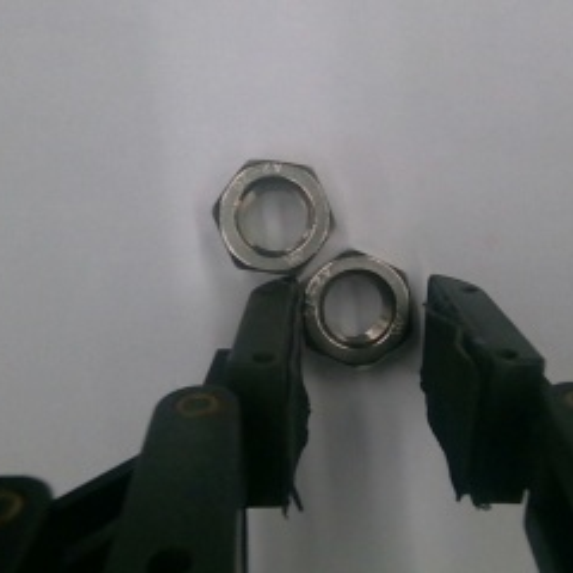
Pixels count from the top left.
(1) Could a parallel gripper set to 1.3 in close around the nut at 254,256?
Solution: Yes.
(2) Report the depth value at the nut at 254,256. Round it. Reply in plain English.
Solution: The camera sees the nut at 254,256 at a depth of 4 in.
